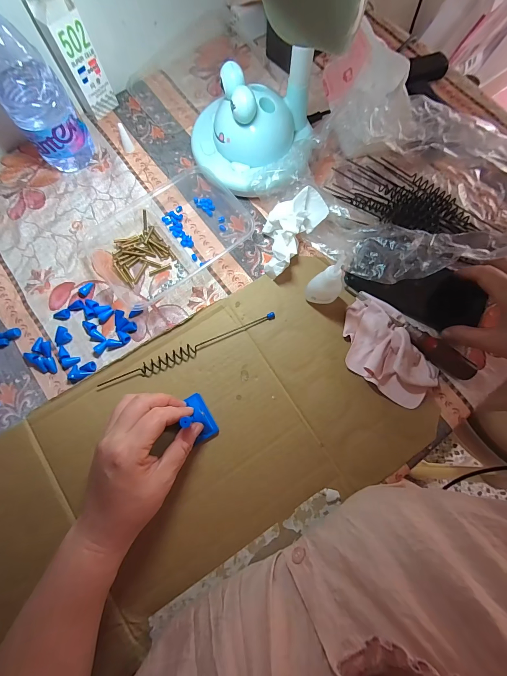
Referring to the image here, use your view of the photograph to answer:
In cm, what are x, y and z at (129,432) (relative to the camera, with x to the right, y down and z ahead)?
(-10.0, 7.7, 24.4)

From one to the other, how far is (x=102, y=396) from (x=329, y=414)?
234 mm

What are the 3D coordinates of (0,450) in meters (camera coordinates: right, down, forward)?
(-0.248, 0.110, 0.294)

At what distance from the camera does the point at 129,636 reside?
0.871 ft

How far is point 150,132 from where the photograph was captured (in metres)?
0.404

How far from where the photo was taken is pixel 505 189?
1.249 ft

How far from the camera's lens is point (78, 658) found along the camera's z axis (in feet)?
0.745

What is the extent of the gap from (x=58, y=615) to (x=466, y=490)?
121.1 cm

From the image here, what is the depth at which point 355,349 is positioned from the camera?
1.053ft

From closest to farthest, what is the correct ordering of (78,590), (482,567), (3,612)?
(482,567)
(78,590)
(3,612)

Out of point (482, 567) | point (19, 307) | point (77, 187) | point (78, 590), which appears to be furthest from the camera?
point (77, 187)

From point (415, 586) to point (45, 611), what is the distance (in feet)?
0.852

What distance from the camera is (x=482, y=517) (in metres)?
0.217

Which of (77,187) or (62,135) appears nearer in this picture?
(62,135)

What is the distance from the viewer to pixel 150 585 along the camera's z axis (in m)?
0.277

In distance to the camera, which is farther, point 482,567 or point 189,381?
point 189,381

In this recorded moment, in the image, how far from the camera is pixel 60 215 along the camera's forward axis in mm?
373

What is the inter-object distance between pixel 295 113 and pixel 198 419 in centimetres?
35.8

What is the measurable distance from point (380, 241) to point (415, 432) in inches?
8.07

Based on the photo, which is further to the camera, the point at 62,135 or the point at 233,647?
the point at 62,135

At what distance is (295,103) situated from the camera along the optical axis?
0.340 meters

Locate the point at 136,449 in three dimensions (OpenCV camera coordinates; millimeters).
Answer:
(-92, 87, 237)

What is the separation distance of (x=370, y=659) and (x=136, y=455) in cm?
18.9
